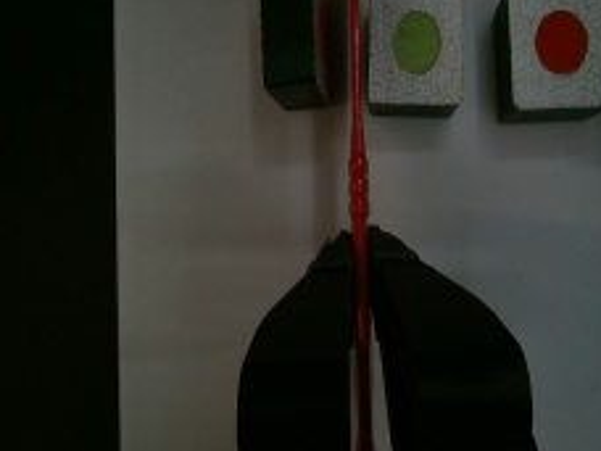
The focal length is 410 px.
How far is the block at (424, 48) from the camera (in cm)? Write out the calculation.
True size: about 3.2 cm
Endpoints: (370, 48), (459, 48)
Size in pixels = 459 - 370 = 89 px
Distance = focal length * true size / size in pixels = 410 * 3.2 / 89 = 14.7 cm
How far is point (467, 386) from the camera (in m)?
0.071
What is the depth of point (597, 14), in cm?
15.0
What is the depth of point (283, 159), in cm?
18.5
